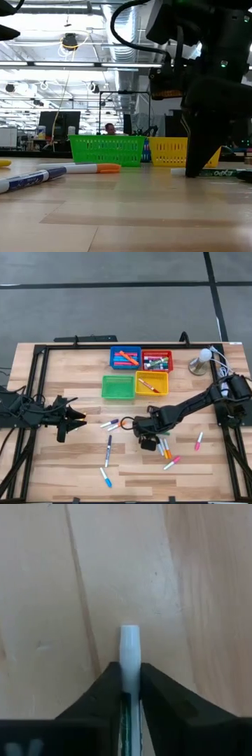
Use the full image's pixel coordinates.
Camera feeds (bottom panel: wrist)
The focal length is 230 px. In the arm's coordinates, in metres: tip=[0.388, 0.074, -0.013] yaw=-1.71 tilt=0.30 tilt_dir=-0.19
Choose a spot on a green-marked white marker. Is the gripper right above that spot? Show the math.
Green-marked white marker: at (128, 655)
Going straight down, the gripper lands at: (130, 669)
Error right in the picture ~ -0.002 m
Error up in the picture ~ 0.007 m
Picture right, in the arm's axes = (cos(yaw), sin(yaw)) = (cos(-1.71), sin(-1.71)) = (-0.139, -0.990)
Picture up, in the arm's axes = (-sin(yaw), cos(yaw)) = (0.990, -0.139)
Move = error right * picture right + error up * picture up = -0.002 * (-0.139, -0.990) + 0.007 * (0.990, -0.139) = (0.007, 0.001) m
Target = tip + move = (0.388, 0.074) + (0.007, 0.001) = (0.395, 0.075) m
Distance to move = sqrt(0.007**2 + 0.001**2) = 0.007 m
Lined up (within 0.02 m)? 0.007 < 0.02, so yes
